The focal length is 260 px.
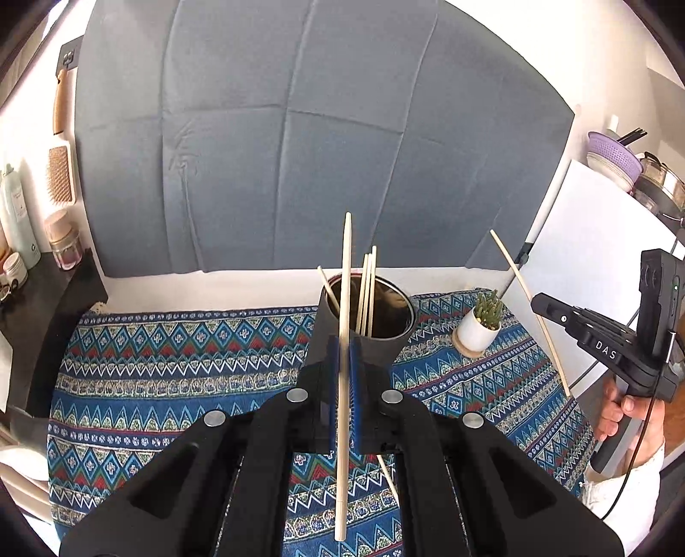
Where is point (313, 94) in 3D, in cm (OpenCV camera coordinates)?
(-4.2, -28.0, 32.7)

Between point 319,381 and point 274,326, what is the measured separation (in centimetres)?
34.6

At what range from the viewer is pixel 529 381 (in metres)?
0.431

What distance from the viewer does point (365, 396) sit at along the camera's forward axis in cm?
8.4

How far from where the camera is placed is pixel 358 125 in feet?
1.245

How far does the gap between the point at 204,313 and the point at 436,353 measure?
1.353 ft

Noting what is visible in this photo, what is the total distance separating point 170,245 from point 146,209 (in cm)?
8.6

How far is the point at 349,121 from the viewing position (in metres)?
0.371

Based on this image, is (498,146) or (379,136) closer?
(379,136)

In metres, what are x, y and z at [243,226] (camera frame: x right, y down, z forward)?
(-0.173, -0.094, 0.441)

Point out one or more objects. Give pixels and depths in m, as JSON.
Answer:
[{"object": "black cylindrical holder", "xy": [364, 325], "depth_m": 0.314}]

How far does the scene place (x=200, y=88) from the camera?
266 mm

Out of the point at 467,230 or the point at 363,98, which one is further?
the point at 467,230

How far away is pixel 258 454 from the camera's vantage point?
2.14 inches

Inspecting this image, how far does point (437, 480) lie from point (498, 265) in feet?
2.904

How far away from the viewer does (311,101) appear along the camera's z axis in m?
0.335

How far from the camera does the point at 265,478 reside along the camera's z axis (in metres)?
0.047

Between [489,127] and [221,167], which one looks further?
[489,127]
